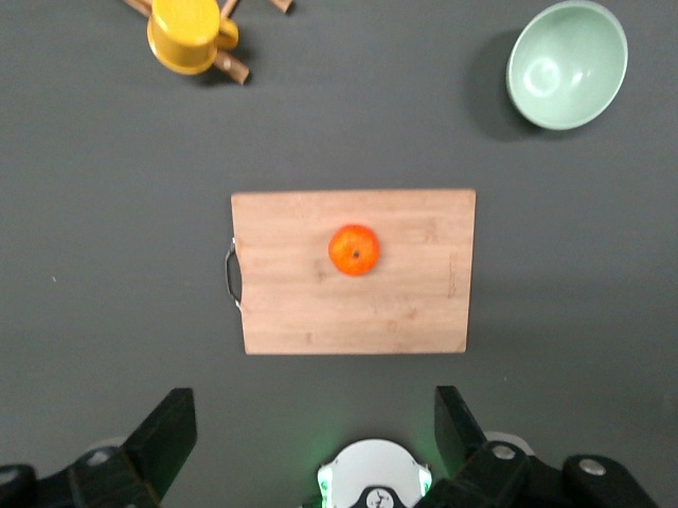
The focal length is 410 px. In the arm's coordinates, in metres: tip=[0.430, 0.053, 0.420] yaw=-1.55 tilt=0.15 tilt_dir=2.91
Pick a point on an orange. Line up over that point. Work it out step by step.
Orange: at (354, 243)
Where the gripper would land: (344, 242)
Offset right in the picture ≈ 0.012 m
Offset up in the picture ≈ -0.002 m
Picture right, in the arm's axes = (cos(yaw), sin(yaw)) = (cos(-1.55), sin(-1.55)) = (0.021, -1.000)
Picture up, in the arm's axes = (-sin(yaw), cos(yaw)) = (1.000, 0.021)
Move = offset right * picture right + offset up * picture up = 0.012 * (0.021, -1.000) + (-0.002) * (1.000, 0.021) = (-0.002, -0.012) m
Target = tip + move = (0.430, 0.053) + (-0.002, -0.012) = (0.428, 0.041) m
Distance to move = sqrt((-0.002)^2 + (-0.012)^2) = 0.012 m
Lined up already (within 0.02 m)? 0.012 < 0.02, so yes
